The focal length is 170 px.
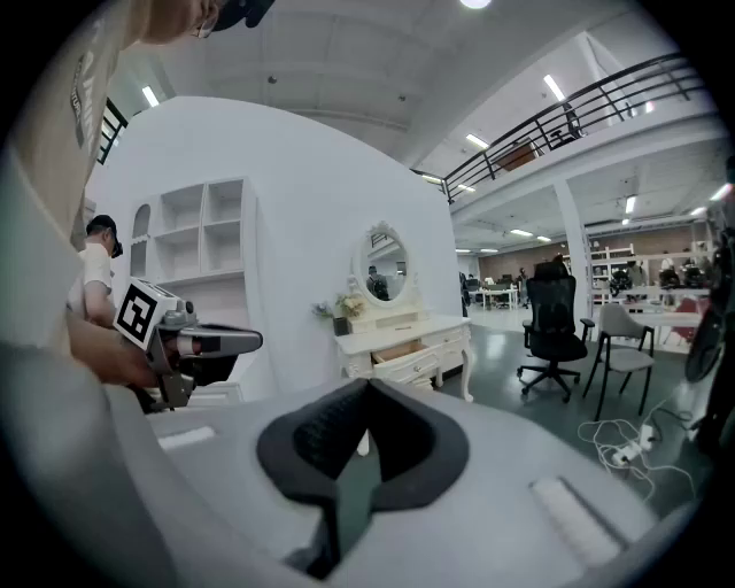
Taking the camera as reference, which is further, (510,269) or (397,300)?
(510,269)

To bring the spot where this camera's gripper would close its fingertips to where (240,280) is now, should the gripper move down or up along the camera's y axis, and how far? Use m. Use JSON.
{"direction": "up", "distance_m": 0.136}

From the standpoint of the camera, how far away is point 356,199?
1429 millimetres

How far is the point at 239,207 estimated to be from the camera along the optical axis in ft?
3.493

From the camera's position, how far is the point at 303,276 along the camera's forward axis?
1.270m

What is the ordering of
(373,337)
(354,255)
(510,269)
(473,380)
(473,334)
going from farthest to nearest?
(510,269), (473,334), (473,380), (354,255), (373,337)

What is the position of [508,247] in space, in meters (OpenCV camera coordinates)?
(4.639, -1.525, 4.824)

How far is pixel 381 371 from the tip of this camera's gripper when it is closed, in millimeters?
721

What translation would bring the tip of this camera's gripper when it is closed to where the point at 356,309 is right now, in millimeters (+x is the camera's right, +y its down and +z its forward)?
(-89, 69, 1162)

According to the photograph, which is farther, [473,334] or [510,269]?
[510,269]

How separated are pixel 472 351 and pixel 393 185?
2.562 meters

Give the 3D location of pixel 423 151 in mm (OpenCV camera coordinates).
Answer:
(1545, -4100, 4077)

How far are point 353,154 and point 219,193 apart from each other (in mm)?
1227

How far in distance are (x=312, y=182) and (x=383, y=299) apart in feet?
3.877

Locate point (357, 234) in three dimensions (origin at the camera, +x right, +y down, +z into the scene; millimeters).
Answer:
(-100, -491, 1423)

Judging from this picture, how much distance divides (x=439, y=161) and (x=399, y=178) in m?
4.526

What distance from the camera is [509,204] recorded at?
9.151 feet

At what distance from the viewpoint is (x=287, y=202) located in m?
1.229

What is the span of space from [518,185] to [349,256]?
343.9cm

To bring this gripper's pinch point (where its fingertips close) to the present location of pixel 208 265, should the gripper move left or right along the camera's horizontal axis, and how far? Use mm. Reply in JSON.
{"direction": "left", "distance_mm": 1003}

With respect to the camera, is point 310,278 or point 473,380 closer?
point 310,278

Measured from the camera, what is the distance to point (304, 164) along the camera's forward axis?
4.174ft

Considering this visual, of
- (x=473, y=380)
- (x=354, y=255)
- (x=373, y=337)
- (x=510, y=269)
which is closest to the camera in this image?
(x=373, y=337)

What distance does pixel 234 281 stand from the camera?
1003 mm

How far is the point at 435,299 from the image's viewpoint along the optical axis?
5.522ft

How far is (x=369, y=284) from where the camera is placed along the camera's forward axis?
1449 mm

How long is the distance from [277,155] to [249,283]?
1.165 meters
